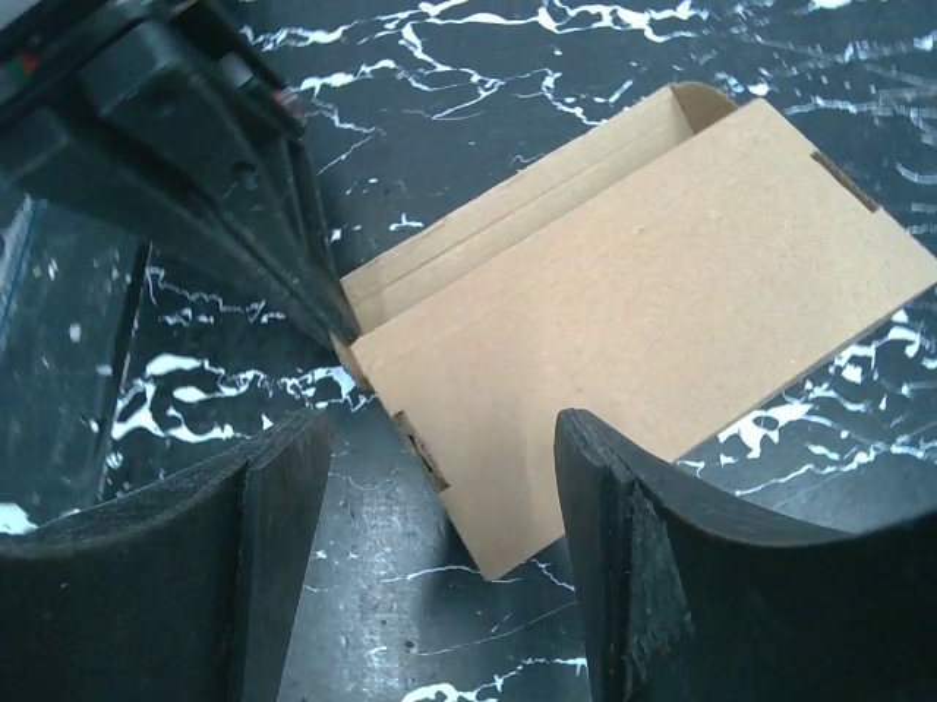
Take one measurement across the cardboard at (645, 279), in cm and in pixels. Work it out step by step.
Real size: about 17.8 cm
Opposite edges: (407, 437), (825, 160)
Size in pixels = sqrt((825 - 407)^2 + (437 - 160)^2) = 501 px
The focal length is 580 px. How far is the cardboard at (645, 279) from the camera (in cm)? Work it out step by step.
Depth = focal length * real size / size in pixels = 580 * 17.8 / 501 = 20.6 cm
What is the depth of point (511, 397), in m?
0.189
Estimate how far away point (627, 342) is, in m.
0.191
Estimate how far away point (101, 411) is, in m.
0.265
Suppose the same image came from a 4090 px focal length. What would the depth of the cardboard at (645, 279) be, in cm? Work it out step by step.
Depth = focal length * real size / size in pixels = 4090 * 17.8 / 501 = 145.3 cm
